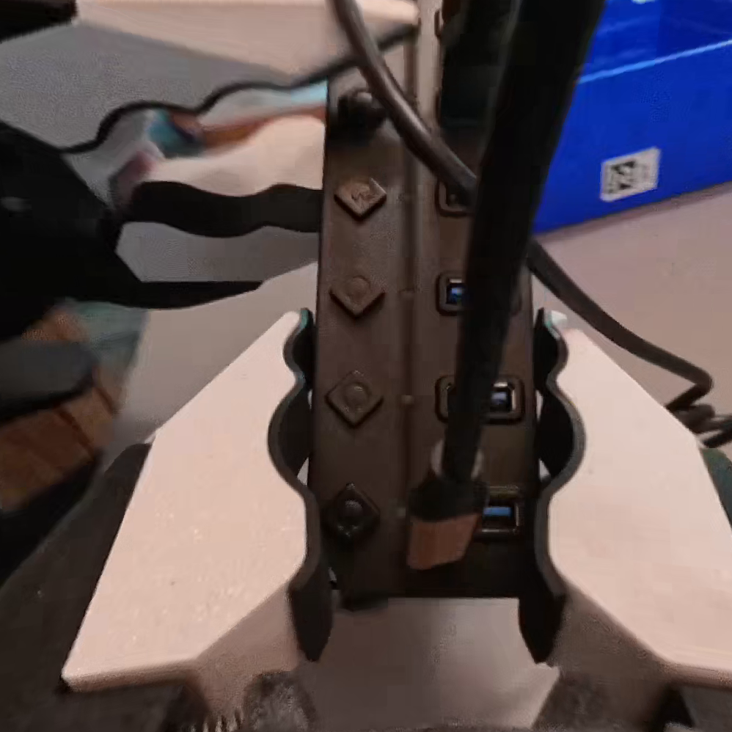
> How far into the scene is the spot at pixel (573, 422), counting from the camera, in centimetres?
9.3 centimetres.
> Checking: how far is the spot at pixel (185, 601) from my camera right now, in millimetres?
71 millimetres.
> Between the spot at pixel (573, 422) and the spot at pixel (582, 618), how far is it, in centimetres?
3.5 centimetres.
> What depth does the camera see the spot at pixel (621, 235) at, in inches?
15.6 inches.
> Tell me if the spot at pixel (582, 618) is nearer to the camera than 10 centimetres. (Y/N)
Y.
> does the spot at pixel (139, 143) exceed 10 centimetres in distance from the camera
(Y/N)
Y.
